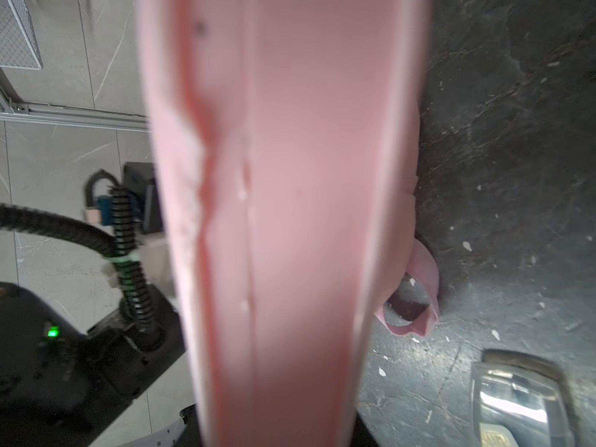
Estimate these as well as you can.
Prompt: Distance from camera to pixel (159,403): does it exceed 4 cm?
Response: yes

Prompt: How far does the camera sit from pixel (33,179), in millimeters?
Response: approx. 638 mm

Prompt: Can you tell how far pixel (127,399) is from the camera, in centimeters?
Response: approx. 16 cm

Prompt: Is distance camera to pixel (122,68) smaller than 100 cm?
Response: yes

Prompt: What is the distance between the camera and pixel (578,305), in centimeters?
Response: approx. 15 cm

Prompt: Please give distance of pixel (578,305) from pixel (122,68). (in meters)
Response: approx. 0.83 m

